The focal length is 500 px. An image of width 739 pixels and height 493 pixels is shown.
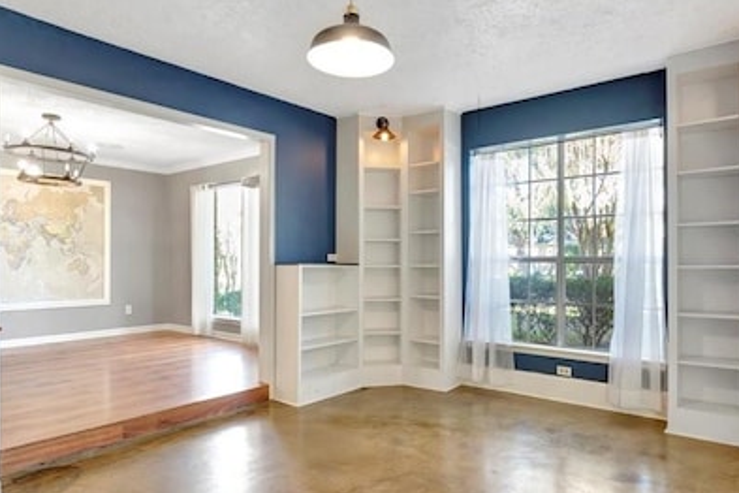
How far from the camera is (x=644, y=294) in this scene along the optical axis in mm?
3875

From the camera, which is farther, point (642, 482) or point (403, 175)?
point (403, 175)

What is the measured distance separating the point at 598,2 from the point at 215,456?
12.2 ft

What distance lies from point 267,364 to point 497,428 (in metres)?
2.16

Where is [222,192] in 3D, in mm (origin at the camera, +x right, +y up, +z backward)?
(-2281, 826, -7938)

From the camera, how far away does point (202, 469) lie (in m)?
3.11

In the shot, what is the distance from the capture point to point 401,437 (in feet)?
11.9

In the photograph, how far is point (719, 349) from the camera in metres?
3.61

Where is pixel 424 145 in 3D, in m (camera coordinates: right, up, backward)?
(0.60, 1.07, -5.35)

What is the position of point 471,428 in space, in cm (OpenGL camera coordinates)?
(80, -142, -380)

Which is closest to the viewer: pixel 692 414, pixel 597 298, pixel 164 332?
pixel 692 414

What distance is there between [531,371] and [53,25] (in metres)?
4.60

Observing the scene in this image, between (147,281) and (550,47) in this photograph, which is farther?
(147,281)

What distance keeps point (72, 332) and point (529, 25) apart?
735cm

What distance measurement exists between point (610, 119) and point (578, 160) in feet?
1.52

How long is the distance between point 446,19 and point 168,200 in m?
6.68

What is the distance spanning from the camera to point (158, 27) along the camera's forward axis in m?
3.30

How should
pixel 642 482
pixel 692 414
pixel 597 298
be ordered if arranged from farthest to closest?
pixel 597 298, pixel 692 414, pixel 642 482

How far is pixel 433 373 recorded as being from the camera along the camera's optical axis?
4985 mm

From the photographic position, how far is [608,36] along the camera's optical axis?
11.0 ft

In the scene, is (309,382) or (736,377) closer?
(736,377)

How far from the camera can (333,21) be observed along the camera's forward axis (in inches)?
125

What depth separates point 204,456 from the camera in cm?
332
